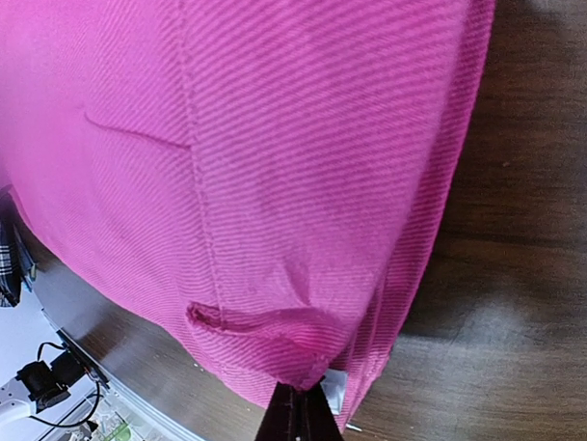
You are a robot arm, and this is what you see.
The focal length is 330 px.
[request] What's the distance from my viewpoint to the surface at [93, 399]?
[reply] Around 70.7 centimeters.
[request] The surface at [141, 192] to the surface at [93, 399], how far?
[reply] approx 94.5 centimeters
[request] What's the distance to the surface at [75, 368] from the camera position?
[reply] I'd say 48.9 centimeters.
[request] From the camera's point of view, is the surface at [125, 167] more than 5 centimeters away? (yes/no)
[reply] Yes
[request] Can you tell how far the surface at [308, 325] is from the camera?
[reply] Depth: 8.6 centimeters.
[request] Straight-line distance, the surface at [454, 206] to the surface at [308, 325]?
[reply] Roughly 4.8 centimeters.
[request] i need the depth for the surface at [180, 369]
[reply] About 20.5 centimeters from the camera.
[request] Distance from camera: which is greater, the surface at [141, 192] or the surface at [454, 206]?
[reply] It's the surface at [141, 192].
